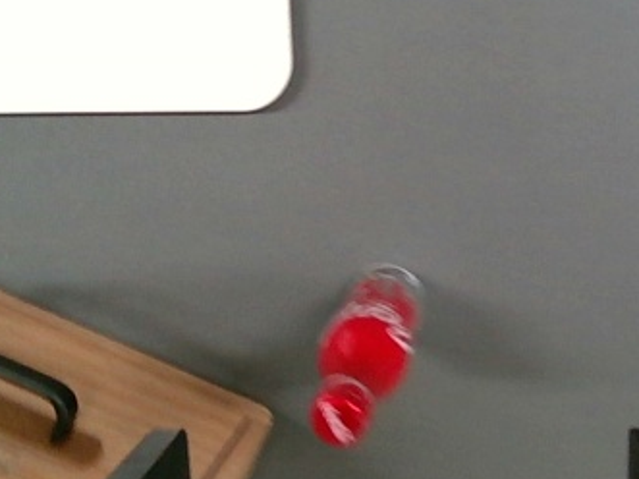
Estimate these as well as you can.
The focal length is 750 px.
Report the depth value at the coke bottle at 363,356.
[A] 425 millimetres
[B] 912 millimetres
[A] 425 millimetres

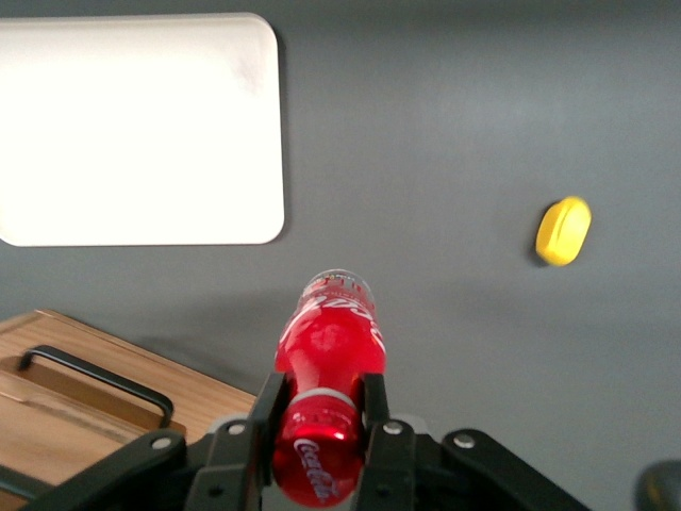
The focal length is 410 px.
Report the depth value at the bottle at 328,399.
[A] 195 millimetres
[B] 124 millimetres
[B] 124 millimetres

